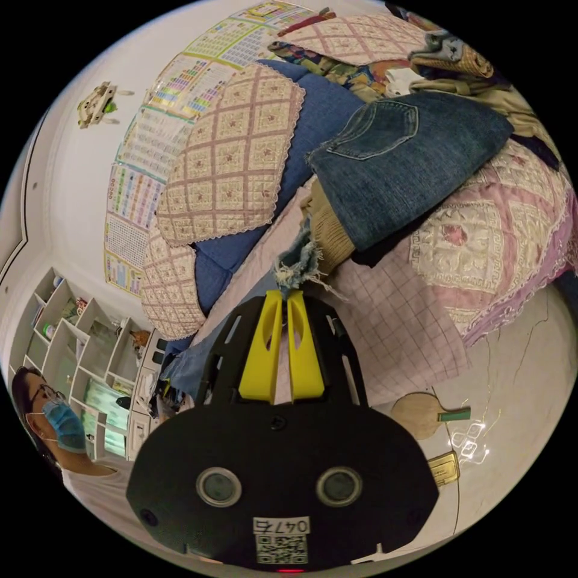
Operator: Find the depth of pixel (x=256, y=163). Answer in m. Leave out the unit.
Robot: 0.684
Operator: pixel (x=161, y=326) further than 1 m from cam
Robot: Yes.
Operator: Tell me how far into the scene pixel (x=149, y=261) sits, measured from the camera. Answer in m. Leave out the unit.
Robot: 1.165
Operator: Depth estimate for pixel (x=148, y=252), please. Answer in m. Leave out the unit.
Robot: 1.132
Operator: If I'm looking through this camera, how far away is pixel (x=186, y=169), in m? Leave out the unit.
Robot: 0.742
